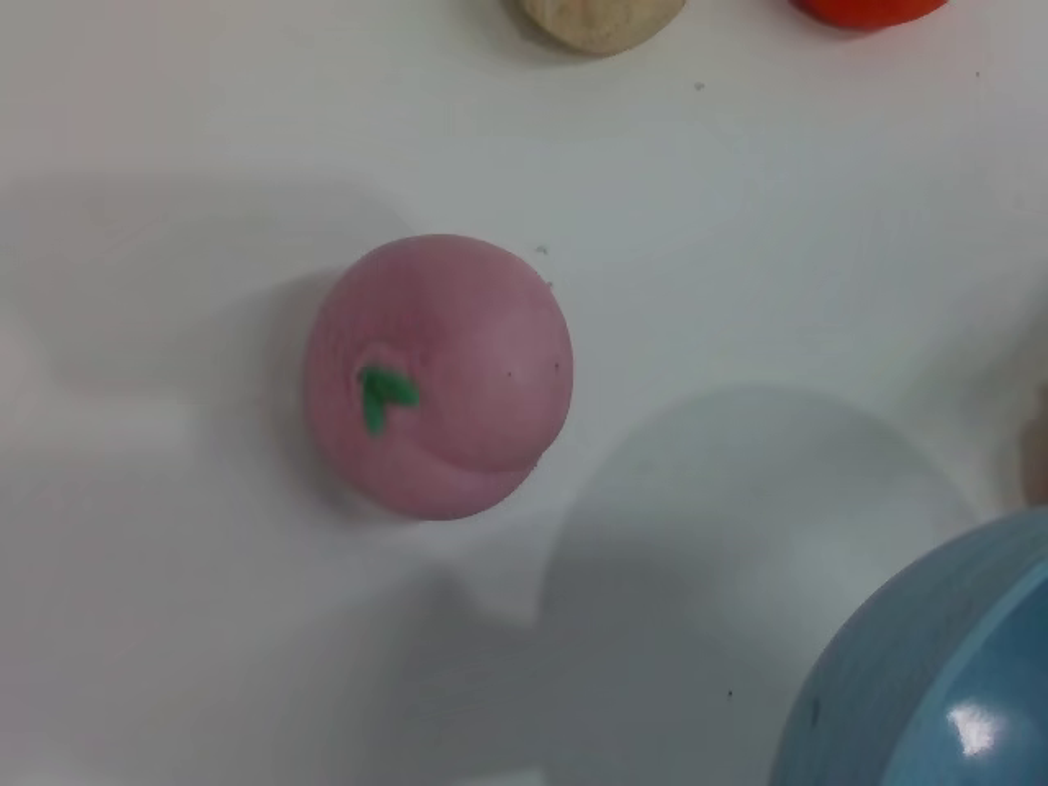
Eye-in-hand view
Input: The pink fruit — how wide is it in reality? Roughly is fine.
Output: Approximately 60mm
